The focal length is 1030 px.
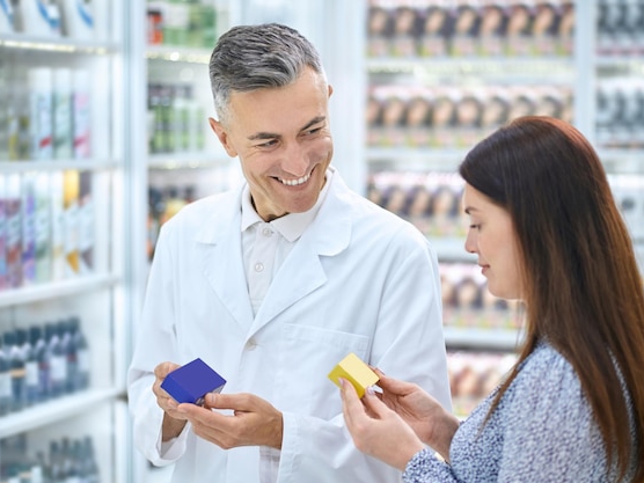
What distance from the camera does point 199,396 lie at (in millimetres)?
1800

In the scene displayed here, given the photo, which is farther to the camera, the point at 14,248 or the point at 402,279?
the point at 14,248

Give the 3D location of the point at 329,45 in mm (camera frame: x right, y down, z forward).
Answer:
(41, -1057, 5543)

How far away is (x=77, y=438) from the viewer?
4.07m

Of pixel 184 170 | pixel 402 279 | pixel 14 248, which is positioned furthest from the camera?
pixel 184 170

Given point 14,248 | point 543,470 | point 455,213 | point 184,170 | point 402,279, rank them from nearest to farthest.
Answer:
point 543,470 < point 402,279 < point 14,248 < point 184,170 < point 455,213

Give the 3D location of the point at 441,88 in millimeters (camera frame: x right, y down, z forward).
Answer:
(652, -831, 5582)

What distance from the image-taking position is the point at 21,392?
362cm

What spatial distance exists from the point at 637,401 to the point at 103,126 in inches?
117

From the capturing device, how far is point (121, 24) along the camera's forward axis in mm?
3951

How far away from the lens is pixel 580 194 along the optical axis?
1491mm

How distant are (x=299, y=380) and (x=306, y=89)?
0.55m

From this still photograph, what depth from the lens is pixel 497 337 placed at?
542cm

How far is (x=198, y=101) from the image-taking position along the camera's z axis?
475 centimetres

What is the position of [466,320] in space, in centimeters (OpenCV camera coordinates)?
(78, 42, 552)

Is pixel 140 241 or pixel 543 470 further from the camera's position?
pixel 140 241

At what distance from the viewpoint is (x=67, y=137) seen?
3842 millimetres

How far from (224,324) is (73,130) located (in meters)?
2.08

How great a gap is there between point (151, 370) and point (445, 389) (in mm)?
613

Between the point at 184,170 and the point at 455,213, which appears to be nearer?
the point at 184,170

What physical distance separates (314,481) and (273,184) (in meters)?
0.56

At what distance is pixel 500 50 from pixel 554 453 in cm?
423

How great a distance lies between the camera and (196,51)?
446 centimetres
